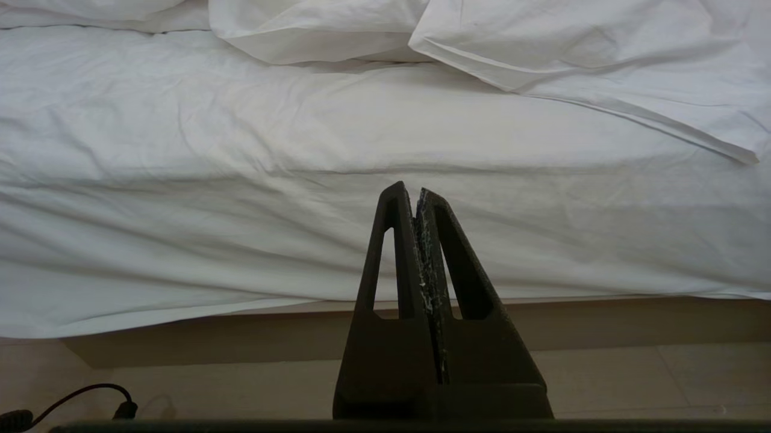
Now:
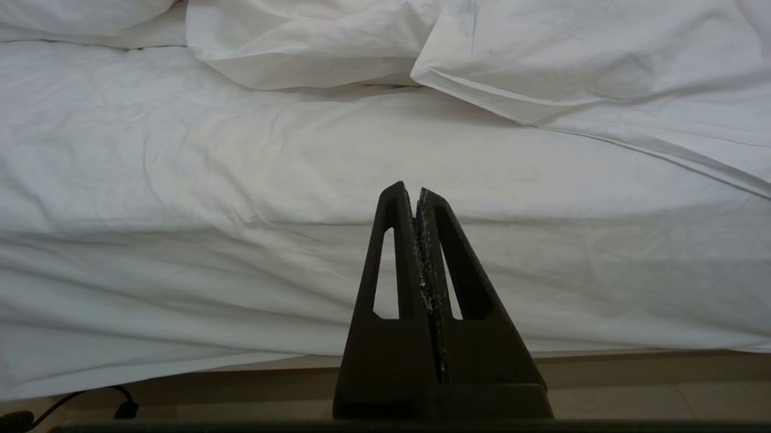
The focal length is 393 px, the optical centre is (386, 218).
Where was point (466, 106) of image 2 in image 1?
[457, 76]
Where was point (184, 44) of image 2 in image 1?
[206, 27]
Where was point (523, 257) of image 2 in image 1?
[505, 203]
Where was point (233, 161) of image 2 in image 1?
[256, 120]
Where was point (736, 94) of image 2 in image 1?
[689, 65]
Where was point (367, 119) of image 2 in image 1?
[371, 86]
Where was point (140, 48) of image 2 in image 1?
[164, 32]
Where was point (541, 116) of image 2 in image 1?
[521, 82]
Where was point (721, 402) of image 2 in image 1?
[696, 362]
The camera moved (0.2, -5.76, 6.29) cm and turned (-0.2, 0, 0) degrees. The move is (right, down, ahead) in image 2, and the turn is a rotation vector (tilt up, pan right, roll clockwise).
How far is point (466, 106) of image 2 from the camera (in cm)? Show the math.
In image 1: (457, 76)
Lens distortion: small
Without the rotation = (457, 76) rotated by (0.2, 0, 0) degrees = (457, 74)
Shift in y = 74 - 106 = -32 px
Pixels from centre = 74 - 218 = -144 px
Depth = (focal length · move down - pixels from centre · move ahead) / shift = (393 · (-5.76) - (-144) · 6.29) / (-32) = (-2263.68 - (-905.76)) / (-32) = -1357.92 / (-32) = 42.4 cm
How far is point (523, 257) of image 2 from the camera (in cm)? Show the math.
In image 1: (505, 203)
Lens distortion: small
Without the rotation = (505, 203) rotated by (0.2, 0, 0) degrees = (505, 202)
Shift in y = 202 - 257 = -55 px
Pixels from centre = 202 - 218 = -16 px
Depth = (focal length · move down - pixels from centre · move ahead) / shift = (393 · (-5.76) - (-16) · 6.29) / (-55) = (-2263.68 - (-100.64)) / (-55) = -2163.04 / (-55) = 39.3 cm
